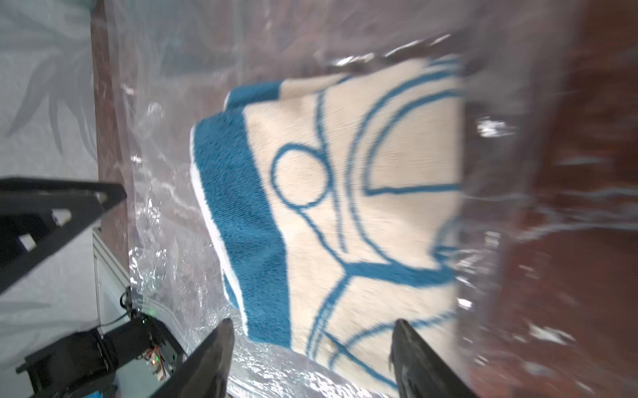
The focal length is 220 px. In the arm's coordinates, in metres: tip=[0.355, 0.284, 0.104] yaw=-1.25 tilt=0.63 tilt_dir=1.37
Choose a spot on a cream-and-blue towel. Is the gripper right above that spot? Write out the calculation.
Cream-and-blue towel: at (326, 167)
Going straight down, the gripper lands at: (367, 267)
Error right in the picture ≈ -0.028 m
Error up in the picture ≈ 0.062 m
Picture right, in the arm's axes = (cos(yaw), sin(yaw)) = (cos(-1.25), sin(-1.25)) = (0.315, -0.949)
Picture up, in the arm's axes = (-sin(yaw), cos(yaw)) = (0.949, 0.315)
Move = error right × picture right + error up × picture up = -0.028 × (0.315, -0.949) + 0.062 × (0.949, 0.315) = (0.050, 0.046) m
Goal = tip + move = (0.355, 0.284) + (0.050, 0.046) = (0.405, 0.330) m
Distance to move = √(0.050² + 0.046²) = 0.068 m
Lined up (within 0.02 m)? 0.068 ≥ 0.02, so no
